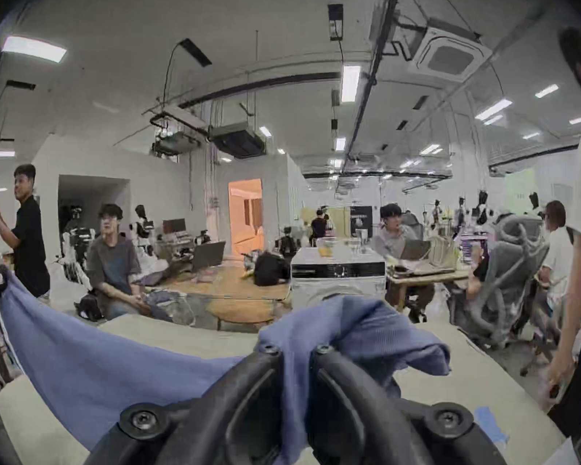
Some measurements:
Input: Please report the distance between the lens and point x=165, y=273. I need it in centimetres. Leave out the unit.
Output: 110.0
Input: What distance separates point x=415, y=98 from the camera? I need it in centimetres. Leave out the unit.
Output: 539.6
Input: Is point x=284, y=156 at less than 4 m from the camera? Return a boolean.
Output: false
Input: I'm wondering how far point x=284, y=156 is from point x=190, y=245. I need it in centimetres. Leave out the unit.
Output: 386.0
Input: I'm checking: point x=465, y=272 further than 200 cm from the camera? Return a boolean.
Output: false
